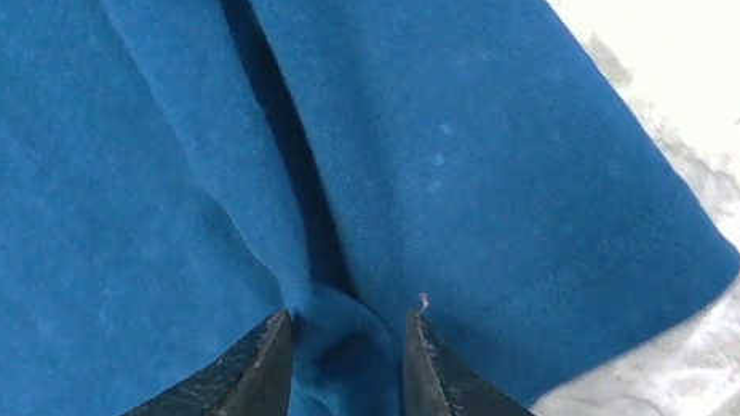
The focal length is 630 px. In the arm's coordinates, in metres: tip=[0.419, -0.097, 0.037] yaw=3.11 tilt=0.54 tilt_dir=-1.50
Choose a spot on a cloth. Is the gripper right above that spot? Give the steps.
Cloth: pixel (261, 69)
Spot straight below the gripper: (346, 319)
Offset right in the picture ≈ -0.020 m
Offset up in the picture ≈ 0.058 m
Picture right, in the arm's axes = (cos(yaw), sin(yaw)) = (cos(3.11), sin(3.11)) = (-1.000, 0.032)
Picture up, in the arm's axes = (-sin(yaw), cos(yaw)) = (-0.032, -1.000)
Move = offset right · picture right + offset up · picture up = -0.020 · (-1.000, 0.032) + 0.058 · (-0.032, -1.000) = (0.018, -0.059) m
Goal = tip + move = (0.419, -0.097) + (0.018, -0.059) = (0.437, -0.156) m
Distance to move = √(0.018² + (-0.059)²) = 0.062 m
Lined up (within 0.02 m)? 0.062 ≥ 0.02, so no
